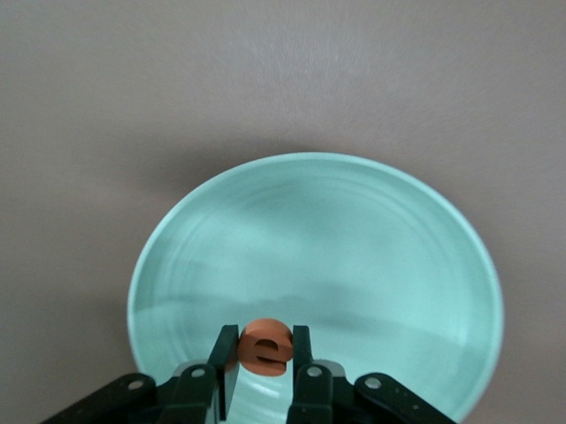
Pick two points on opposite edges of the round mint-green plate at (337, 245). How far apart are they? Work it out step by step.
Actual size ≈ 18.5 cm
Opposite edges: (140, 255), (502, 300)
Apparent size = √((502 − 140)² + (300 − 255)²) = 365 px
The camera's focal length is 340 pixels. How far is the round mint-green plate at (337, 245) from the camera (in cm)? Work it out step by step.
Depth = focal length × actual size ÷ apparent size = 340 × 18.5 ÷ 365 = 17.2 cm
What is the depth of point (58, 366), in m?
0.229
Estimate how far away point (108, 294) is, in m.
0.213
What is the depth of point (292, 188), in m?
0.178
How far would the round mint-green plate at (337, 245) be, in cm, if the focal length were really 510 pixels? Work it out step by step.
Depth = focal length × actual size ÷ apparent size = 510 × 18.5 ÷ 365 = 25.8 cm
